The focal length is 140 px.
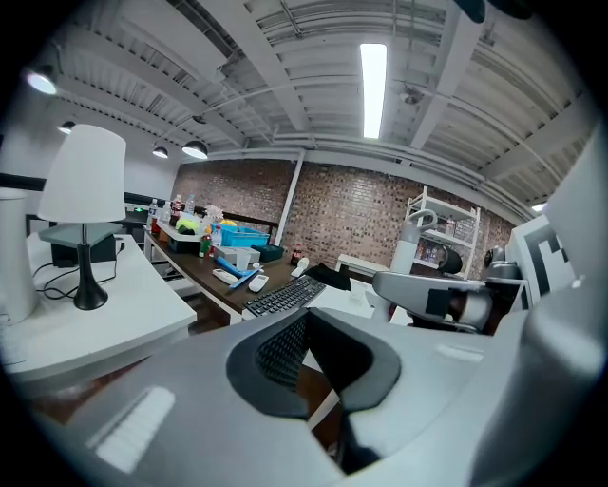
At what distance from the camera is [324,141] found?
220.7 cm

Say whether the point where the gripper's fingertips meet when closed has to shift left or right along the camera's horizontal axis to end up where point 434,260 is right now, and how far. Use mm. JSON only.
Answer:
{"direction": "right", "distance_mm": 1758}

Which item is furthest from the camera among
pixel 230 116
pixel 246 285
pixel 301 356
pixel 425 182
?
pixel 230 116

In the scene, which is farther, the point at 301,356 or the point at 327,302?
the point at 327,302

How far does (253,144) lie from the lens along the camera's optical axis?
10.240ft

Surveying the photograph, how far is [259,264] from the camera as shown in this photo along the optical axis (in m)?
0.819

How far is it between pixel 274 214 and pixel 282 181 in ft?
2.389

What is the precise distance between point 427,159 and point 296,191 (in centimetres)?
239.0

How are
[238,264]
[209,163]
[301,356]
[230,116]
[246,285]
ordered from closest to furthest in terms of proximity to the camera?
[301,356]
[246,285]
[238,264]
[230,116]
[209,163]

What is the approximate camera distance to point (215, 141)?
3389mm

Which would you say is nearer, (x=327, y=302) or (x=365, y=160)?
(x=327, y=302)

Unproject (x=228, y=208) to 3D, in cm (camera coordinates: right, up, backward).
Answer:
(-190.9, 79.2, -327.7)

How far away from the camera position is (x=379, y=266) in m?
2.079

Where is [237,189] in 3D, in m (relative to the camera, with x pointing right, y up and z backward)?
(-1.641, 1.243, -3.207)

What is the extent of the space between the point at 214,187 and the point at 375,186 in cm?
400.5

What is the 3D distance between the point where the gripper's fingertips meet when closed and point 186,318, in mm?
351

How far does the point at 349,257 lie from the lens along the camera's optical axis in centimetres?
225.0

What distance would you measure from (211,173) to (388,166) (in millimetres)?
4516

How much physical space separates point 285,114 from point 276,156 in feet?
3.045

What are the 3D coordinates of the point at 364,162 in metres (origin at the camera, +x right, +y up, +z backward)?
(1.104, 1.463, -2.364)

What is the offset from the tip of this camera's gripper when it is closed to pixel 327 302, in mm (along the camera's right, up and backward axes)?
(83, -204, -447)

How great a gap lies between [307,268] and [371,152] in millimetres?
2319

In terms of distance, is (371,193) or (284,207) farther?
(284,207)

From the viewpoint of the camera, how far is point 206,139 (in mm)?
3290

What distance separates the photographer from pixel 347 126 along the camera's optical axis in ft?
6.911

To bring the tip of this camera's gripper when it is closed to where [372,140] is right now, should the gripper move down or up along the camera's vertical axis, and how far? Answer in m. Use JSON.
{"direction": "up", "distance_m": 1.604}

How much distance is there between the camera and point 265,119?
2.164m
